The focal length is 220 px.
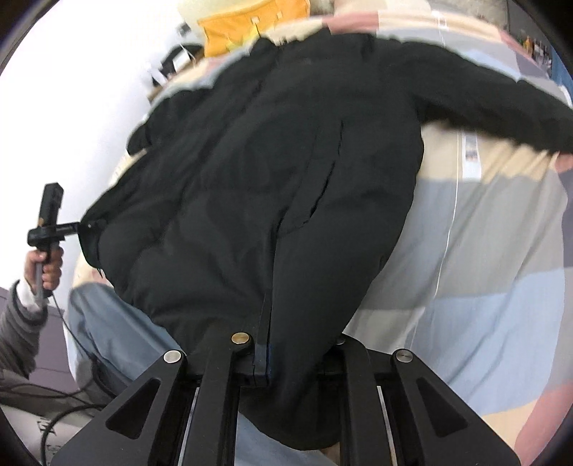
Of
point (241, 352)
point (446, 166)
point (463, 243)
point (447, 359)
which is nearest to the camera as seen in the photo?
point (241, 352)

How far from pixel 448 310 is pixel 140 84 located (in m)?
1.89

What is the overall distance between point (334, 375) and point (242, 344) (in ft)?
0.12

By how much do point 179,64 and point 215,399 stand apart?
1.56 m

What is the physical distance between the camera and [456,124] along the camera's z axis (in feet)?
0.58

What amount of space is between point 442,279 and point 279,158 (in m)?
0.17

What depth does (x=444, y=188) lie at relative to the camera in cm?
16.5

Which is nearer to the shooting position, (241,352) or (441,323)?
(241,352)

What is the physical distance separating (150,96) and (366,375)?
1.66 m

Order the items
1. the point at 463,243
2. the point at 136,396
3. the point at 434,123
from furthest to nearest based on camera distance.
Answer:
the point at 434,123, the point at 463,243, the point at 136,396

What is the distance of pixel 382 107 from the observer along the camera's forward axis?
0.17 m

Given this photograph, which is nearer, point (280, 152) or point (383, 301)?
point (383, 301)

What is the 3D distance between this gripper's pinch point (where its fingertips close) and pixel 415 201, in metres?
0.15

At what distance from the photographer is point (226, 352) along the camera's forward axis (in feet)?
0.23

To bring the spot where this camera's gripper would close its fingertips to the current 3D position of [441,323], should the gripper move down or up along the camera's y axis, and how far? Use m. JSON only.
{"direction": "down", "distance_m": 0.027}

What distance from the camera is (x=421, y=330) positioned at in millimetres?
132

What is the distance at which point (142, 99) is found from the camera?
3.614ft

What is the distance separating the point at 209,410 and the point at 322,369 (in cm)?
4.2

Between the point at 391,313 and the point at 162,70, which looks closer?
the point at 391,313

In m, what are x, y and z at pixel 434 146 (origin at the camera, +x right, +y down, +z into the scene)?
(0.165, -0.102, 0.184)

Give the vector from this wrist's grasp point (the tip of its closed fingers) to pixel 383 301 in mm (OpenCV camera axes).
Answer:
(77, 13, 27)

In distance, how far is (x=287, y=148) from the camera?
189 mm

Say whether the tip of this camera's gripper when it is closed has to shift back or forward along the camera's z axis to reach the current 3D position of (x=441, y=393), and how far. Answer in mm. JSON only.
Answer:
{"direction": "back", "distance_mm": 88}

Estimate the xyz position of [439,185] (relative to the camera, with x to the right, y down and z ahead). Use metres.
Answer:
(0.149, -0.051, 0.168)

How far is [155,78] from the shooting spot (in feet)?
3.15

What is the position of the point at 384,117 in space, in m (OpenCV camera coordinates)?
(0.091, -0.110, 0.162)

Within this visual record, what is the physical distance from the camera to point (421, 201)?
172mm
